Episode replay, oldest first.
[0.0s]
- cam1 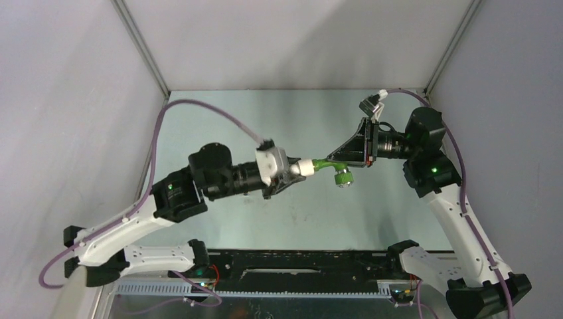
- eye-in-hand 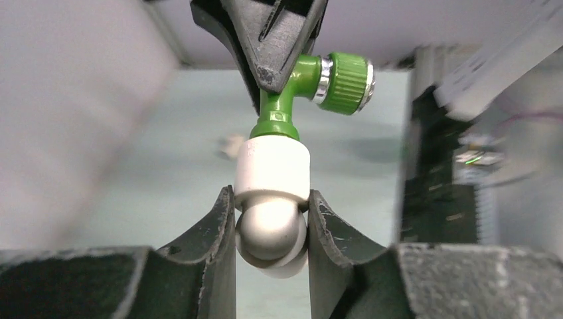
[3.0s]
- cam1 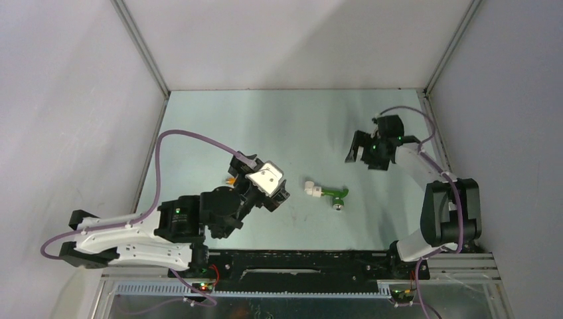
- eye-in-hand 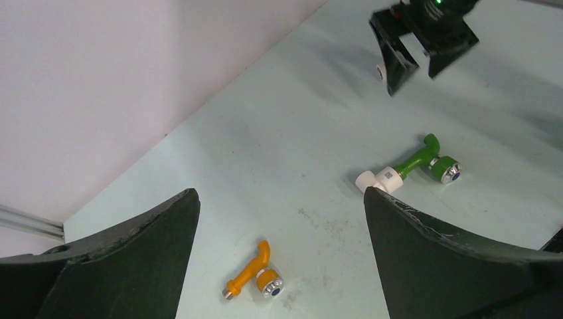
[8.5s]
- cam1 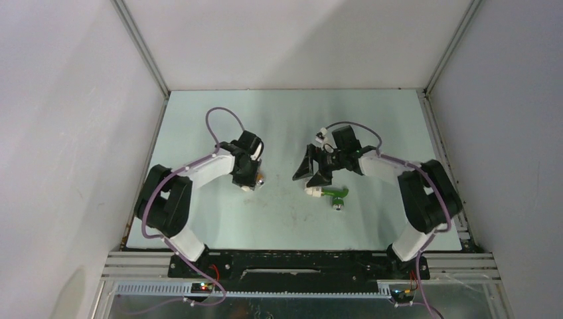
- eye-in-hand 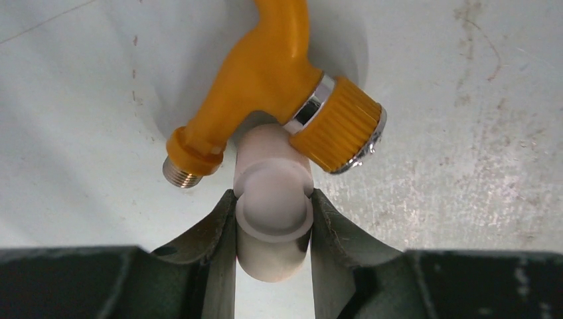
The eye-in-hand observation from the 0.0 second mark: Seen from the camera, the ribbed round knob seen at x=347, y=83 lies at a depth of 18 centimeters.
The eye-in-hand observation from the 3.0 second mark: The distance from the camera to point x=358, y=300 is 41 centimeters.
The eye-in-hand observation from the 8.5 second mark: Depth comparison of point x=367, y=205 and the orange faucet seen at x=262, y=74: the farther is point x=367, y=205.
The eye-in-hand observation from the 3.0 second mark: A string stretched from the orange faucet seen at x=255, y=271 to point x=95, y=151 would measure 52 centimeters.
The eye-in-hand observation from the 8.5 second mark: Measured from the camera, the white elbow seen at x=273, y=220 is 11 centimeters away.
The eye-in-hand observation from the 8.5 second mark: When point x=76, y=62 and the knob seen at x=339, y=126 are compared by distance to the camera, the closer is the knob seen at x=339, y=126.
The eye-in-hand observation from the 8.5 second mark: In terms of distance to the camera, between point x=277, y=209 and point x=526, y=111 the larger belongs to point x=526, y=111.
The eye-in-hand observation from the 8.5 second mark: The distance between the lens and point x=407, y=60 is 13 centimeters.
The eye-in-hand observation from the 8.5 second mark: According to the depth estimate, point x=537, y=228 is 20 centimeters from the camera.
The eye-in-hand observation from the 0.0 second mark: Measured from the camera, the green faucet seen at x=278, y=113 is 15 centimeters away.
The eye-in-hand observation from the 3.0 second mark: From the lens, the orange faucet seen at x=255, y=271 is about 47 centimeters away.
